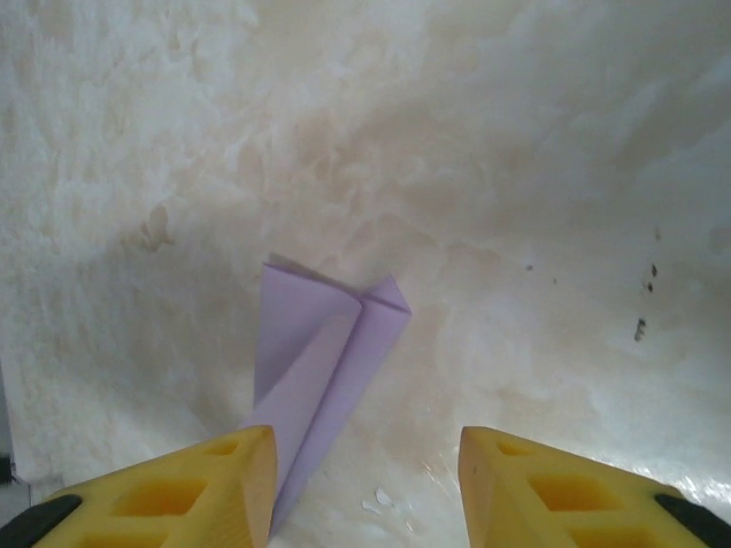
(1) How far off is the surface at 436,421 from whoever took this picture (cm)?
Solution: 16.3 cm.
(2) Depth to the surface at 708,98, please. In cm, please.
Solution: 10.5 cm.
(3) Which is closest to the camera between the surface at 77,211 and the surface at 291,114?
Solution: The surface at 291,114.
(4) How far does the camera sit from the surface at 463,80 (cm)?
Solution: 14.4 cm.
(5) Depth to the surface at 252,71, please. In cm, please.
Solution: 20.9 cm.
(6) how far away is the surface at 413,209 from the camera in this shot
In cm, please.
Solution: 16.1 cm.
